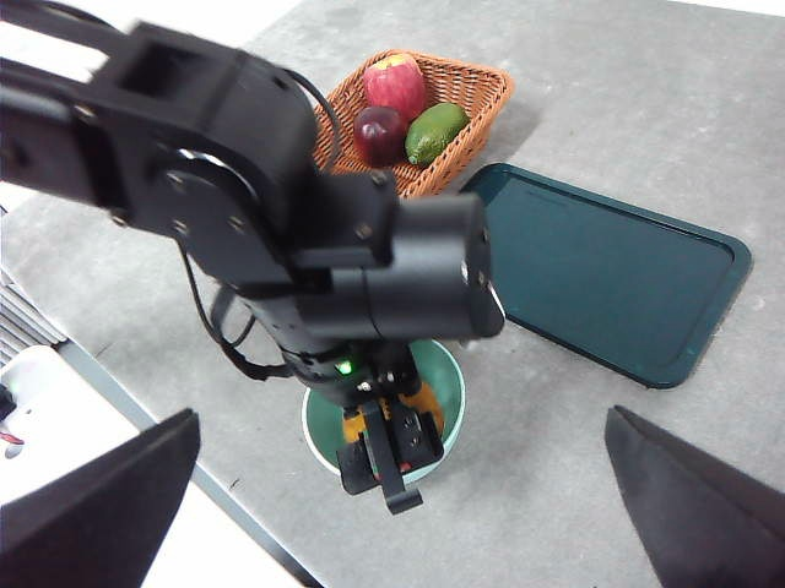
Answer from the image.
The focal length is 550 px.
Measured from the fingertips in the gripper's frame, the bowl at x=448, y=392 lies 0.033 m right, 0.140 m down and 0.242 m forward.
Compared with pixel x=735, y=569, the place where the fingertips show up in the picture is higher.
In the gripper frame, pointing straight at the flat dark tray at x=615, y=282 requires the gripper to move down.
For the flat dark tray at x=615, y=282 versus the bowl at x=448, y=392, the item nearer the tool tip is the bowl.
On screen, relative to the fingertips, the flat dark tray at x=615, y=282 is higher.
